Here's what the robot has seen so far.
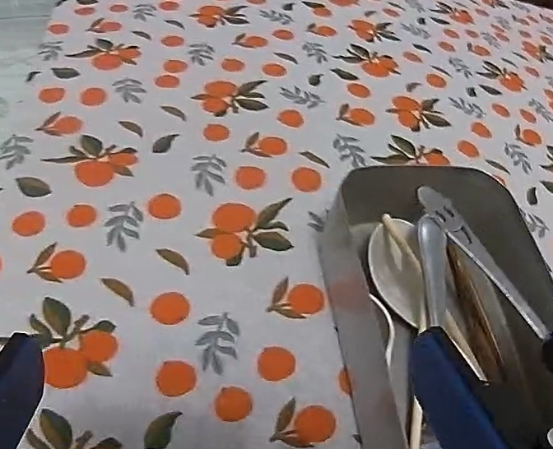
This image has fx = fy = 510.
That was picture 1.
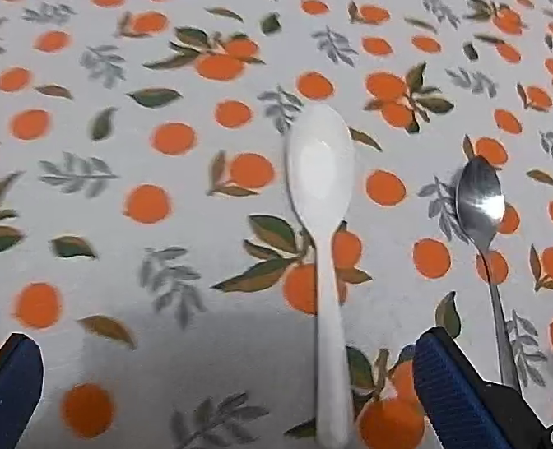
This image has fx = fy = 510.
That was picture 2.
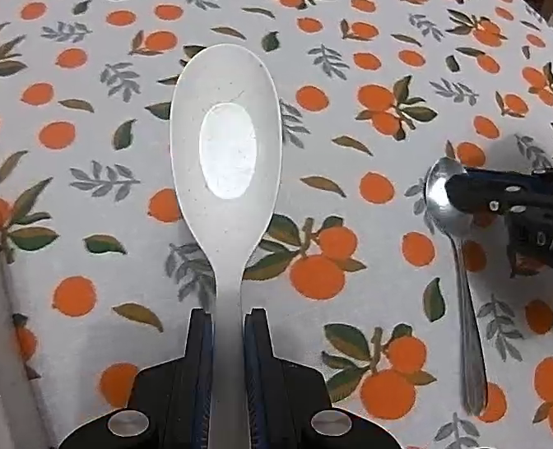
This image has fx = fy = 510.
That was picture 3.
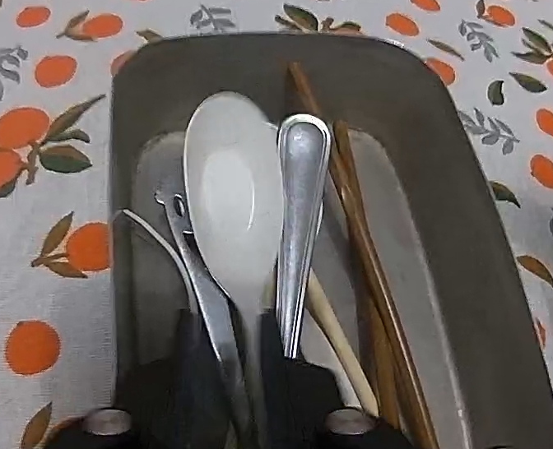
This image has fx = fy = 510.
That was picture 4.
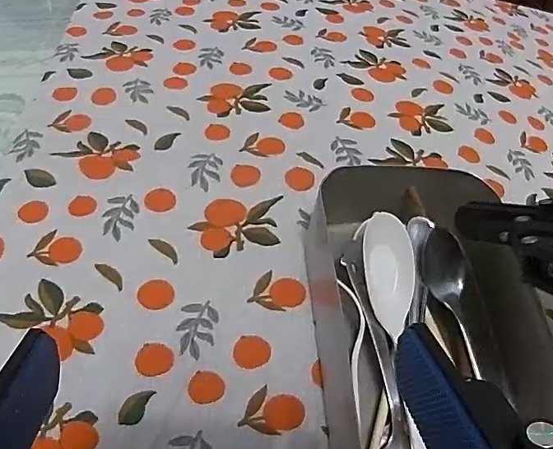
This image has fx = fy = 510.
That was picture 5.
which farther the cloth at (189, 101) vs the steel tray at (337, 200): The cloth.
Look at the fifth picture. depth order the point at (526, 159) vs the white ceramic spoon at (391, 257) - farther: The point at (526, 159).
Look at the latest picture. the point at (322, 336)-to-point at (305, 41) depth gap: 22.1 cm.
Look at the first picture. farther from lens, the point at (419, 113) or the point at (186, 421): The point at (419, 113).
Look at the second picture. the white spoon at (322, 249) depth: 22.1 cm.
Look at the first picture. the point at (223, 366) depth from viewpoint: 26.2 cm.
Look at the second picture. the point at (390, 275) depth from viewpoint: 22.4 cm.
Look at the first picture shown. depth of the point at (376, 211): 30.9 cm.
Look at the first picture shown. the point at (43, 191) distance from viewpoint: 31.3 cm.
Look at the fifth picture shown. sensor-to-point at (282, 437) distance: 25.0 cm.
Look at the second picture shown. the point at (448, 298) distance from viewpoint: 22.3 cm.
